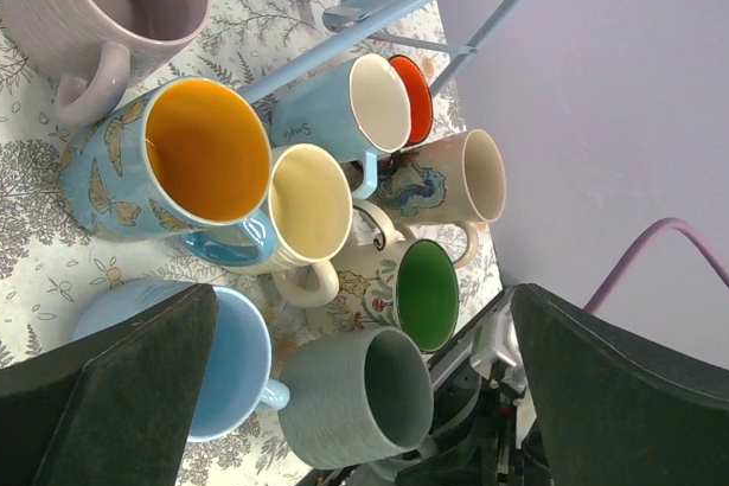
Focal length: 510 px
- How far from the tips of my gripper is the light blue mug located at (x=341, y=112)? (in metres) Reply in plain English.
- The gap between the jaw tips and the light blue mug located at (x=341, y=112) is about 0.272 m.
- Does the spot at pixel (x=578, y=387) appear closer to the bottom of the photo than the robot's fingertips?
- Yes.
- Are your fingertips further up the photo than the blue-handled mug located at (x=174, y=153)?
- No.
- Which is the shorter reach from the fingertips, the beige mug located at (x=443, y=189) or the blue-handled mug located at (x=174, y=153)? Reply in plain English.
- For the beige mug located at (x=443, y=189) versus the blue-handled mug located at (x=174, y=153), the item nearer the tool tip is the blue-handled mug.
